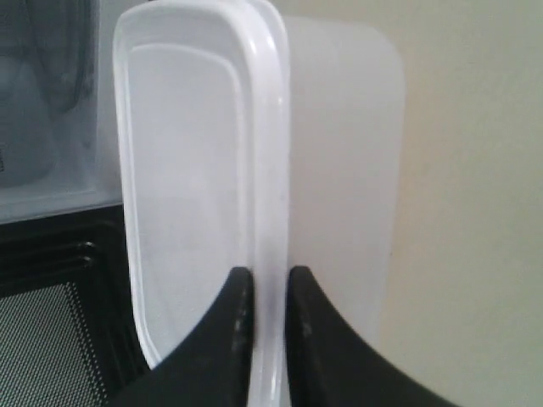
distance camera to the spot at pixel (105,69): 29.9 centimeters
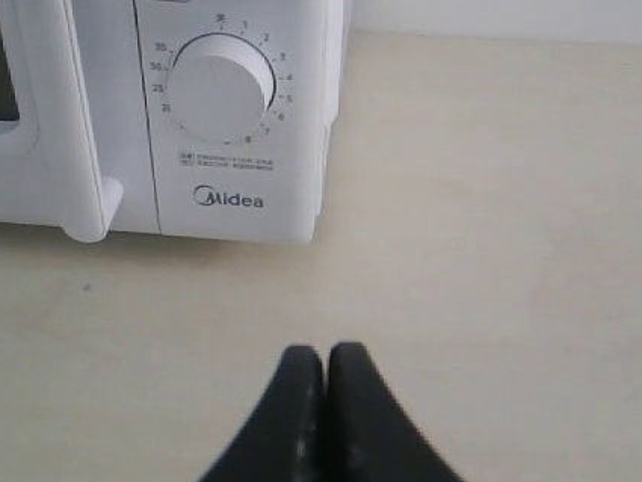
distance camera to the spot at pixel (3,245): 40.6 centimeters
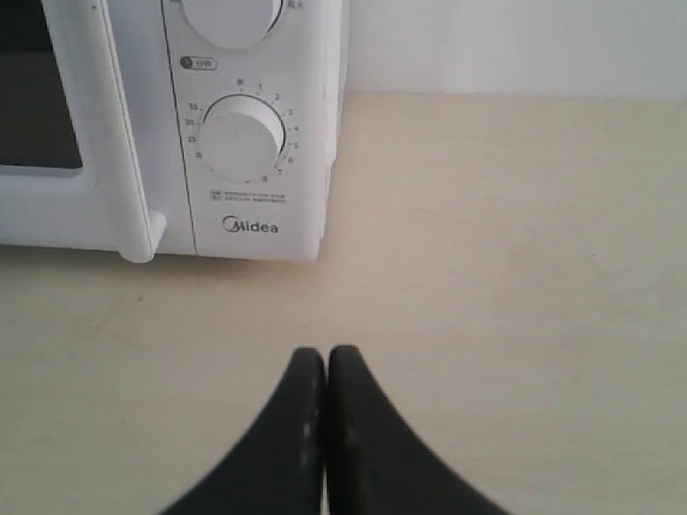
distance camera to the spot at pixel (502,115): 62.5 centimeters
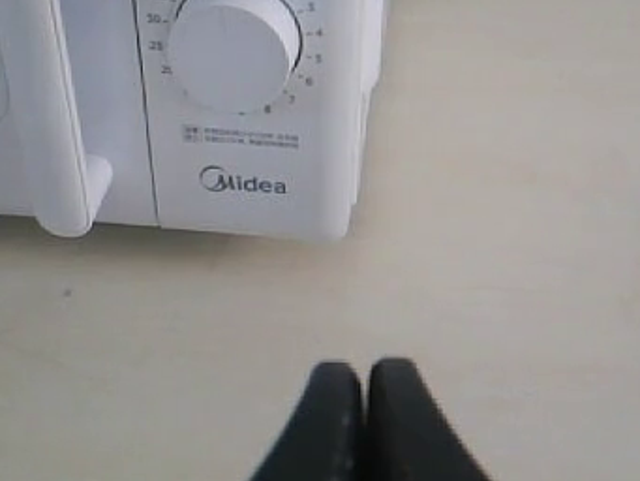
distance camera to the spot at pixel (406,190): 45.0 centimeters
